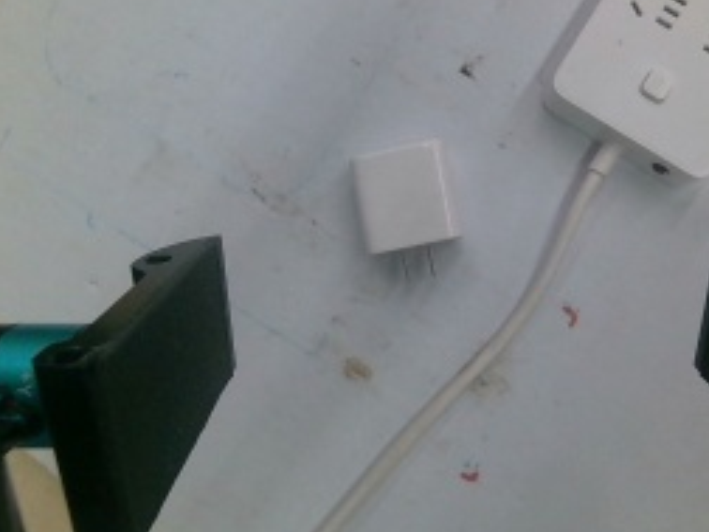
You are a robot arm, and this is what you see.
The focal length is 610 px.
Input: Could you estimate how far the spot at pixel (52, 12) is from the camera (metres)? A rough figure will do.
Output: Around 0.34 m
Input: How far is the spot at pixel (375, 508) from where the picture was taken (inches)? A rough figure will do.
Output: Around 12 in
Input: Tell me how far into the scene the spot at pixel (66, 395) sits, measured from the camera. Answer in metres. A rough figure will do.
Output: Around 0.07 m
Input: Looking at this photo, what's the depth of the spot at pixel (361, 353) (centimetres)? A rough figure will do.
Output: Around 31 cm
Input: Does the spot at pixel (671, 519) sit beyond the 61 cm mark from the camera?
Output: No
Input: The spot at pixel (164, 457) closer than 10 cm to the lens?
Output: Yes
